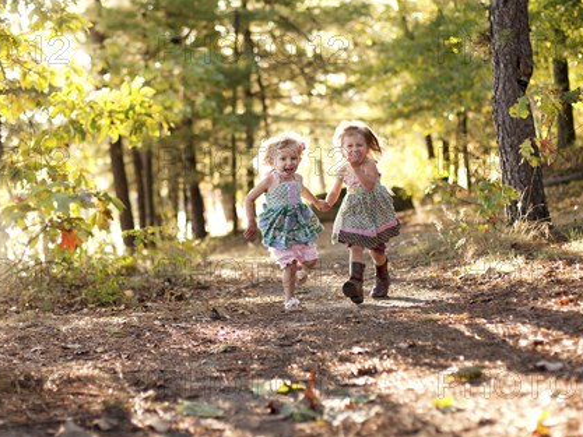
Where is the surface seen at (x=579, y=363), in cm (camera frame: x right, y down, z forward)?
(157, 79, 393)

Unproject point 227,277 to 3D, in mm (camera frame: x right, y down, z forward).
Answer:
(-891, 812, 9975)

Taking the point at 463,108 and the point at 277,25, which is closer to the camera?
the point at 463,108

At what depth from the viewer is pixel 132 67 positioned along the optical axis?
44.4 ft

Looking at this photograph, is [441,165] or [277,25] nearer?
[441,165]

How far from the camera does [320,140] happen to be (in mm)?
23779

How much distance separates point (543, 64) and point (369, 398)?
1532cm

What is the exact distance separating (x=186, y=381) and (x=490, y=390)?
5.68 feet

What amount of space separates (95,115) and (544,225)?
17.0ft

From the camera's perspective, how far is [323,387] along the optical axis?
3959 millimetres

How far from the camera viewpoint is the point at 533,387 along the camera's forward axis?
364cm

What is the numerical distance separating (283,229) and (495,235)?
9.66 ft

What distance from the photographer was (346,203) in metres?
7.23

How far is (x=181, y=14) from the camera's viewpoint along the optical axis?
722 inches

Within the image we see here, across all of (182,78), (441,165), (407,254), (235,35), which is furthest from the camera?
(235,35)

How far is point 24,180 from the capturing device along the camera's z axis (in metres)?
6.69

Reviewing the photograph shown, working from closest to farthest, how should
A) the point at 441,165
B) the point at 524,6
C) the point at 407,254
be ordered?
1. the point at 524,6
2. the point at 407,254
3. the point at 441,165

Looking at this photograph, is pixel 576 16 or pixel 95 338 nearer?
pixel 95 338

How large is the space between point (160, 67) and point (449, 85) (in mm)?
6501

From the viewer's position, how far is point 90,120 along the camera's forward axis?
7.79 metres

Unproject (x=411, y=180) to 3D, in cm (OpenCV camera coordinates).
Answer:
(347, -109, 2066)

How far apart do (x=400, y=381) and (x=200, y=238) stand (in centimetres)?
1649

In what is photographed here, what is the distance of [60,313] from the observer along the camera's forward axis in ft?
24.0
